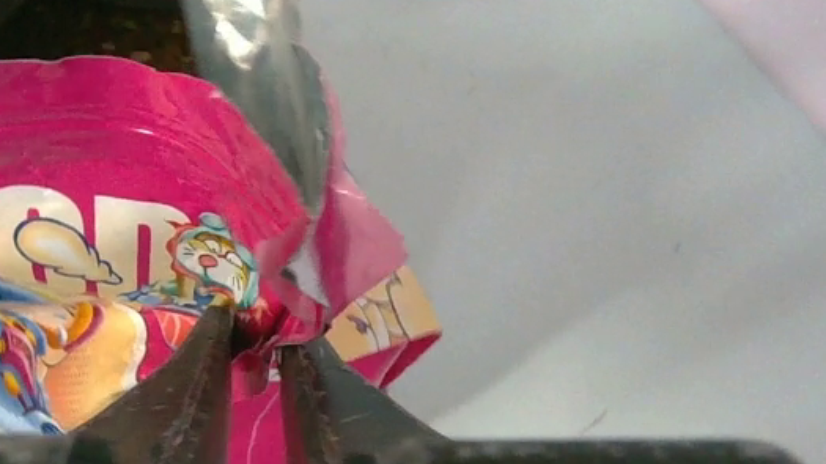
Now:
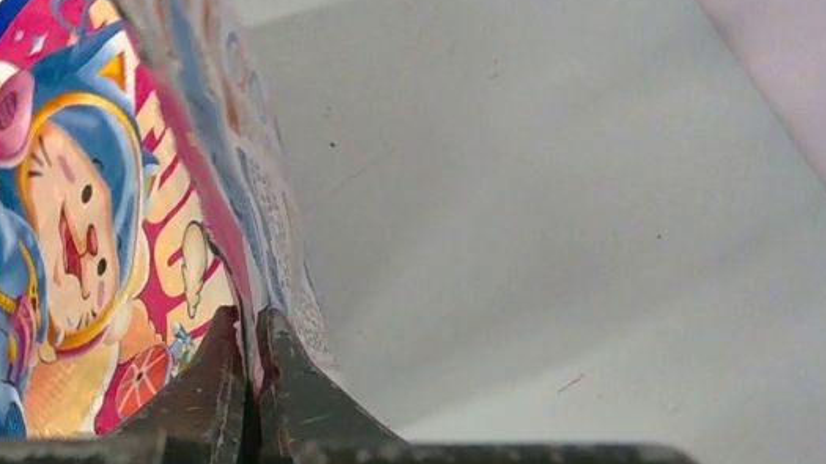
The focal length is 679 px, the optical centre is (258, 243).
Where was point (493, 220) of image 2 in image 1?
[481, 246]
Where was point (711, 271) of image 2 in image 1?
[740, 284]
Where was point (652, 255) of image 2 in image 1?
[668, 272]
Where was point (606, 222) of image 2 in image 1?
[611, 239]
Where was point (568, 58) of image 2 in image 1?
[551, 66]
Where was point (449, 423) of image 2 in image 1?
out of view
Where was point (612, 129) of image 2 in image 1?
[608, 137]
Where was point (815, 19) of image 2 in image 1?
out of view
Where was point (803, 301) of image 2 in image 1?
out of view
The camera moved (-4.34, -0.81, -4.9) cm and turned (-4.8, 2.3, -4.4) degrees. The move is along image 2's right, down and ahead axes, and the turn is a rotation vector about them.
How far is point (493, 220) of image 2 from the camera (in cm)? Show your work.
Same point in image 1: (481, 246)
Lens distortion: small
With the camera's turn undone = (481, 246) rotated by (4.8, -2.3, 4.4) degrees = (453, 205)
Disparity in x = 453 − 493 = -40 px
Pixels from centre = 453 − 258 = 195 px
Depth = (focal length × move right − pixels from centre × move ahead) ÷ disparity = (679 × (-4.34) − 195 × (-4.9)) ÷ (-40) = (-2946.86 − (-955.5)) ÷ (-40) = -1991.36 ÷ (-40) = 49.8 cm
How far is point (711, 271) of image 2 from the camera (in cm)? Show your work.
Same point in image 1: (740, 284)
Lens distortion: small
With the camera's turn undone = (740, 284) rotated by (4.8, -2.3, 4.4) degrees = (696, 261)
Disparity in x = 696 − 711 = -15 px
Pixels from centre = 696 − 258 = 438 px
Depth = (focal length × move right − pixels from centre × move ahead) ÷ disparity = (679 × (-4.34) − 438 × (-4.9)) ÷ (-15) = (-2946.86 − (-2146.2)) ÷ (-15) = -800.66 ÷ (-15) = 53.4 cm
